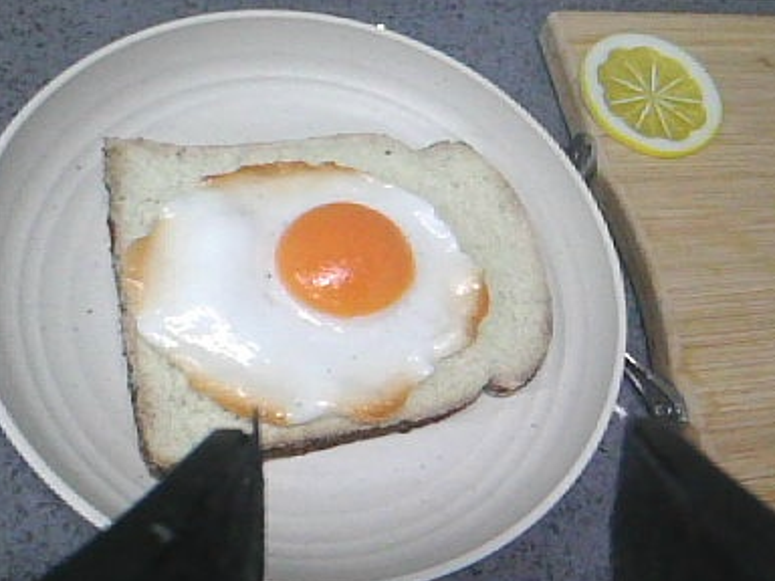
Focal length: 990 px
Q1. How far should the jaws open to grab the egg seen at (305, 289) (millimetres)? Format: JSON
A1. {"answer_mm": 88}

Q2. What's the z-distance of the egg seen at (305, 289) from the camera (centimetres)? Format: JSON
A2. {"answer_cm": 29.2}

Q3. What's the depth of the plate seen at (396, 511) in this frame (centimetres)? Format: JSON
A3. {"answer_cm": 28.6}

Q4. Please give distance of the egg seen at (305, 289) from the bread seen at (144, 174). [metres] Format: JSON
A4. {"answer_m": 0.062}

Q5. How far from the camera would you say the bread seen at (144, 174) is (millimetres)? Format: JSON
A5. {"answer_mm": 302}

